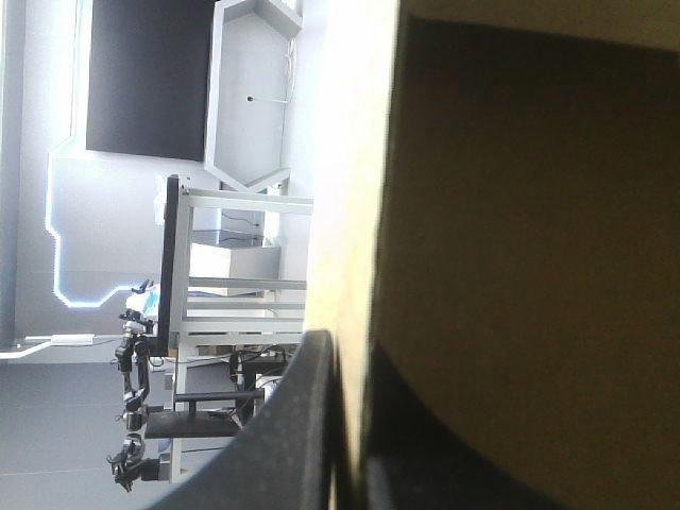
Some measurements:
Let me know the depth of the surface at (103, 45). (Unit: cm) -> 464.0 cm, roughly.
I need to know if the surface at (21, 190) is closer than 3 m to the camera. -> No.
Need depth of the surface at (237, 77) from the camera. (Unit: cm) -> 509.3 cm, roughly.
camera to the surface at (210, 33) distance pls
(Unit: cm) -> It's about 490.5 cm away.
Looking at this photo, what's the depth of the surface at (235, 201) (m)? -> Its depth is about 2.719 m.
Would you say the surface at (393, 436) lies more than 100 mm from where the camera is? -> No.
